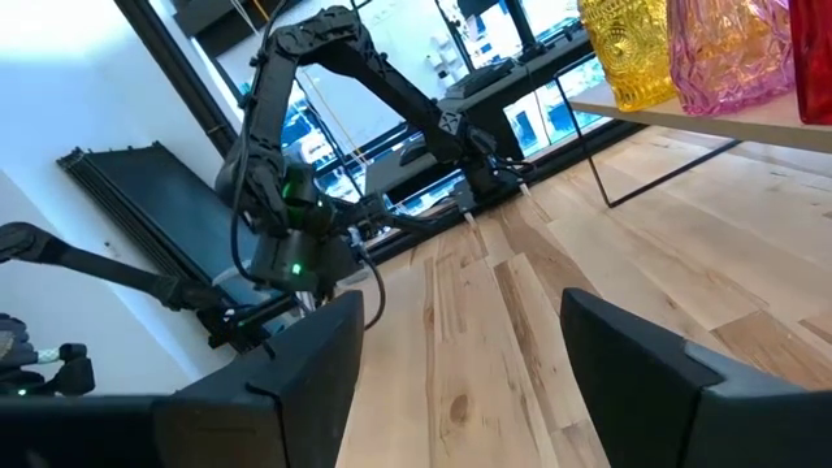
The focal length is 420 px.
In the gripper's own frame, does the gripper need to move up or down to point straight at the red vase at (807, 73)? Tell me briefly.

Go up.

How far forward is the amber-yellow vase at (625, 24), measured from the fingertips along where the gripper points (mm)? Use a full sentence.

The fingertips would draw even with the amber-yellow vase at (625, 24) after a forward move of 250 millimetres.

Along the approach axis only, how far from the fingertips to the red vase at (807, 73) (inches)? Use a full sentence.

The axial distance from the jaws to the red vase at (807, 73) is 3.6 inches.

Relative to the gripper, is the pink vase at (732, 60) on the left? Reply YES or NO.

NO.

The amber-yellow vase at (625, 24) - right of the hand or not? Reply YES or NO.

YES.

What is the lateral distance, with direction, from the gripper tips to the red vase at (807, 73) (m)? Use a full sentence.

Compared with the fingertips, the red vase at (807, 73) sits off to the side by 0.148 metres to the right.

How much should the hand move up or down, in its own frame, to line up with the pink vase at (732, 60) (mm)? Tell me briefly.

The gripper should go 65 millimetres up.

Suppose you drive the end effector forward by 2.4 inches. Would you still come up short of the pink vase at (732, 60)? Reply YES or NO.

YES.

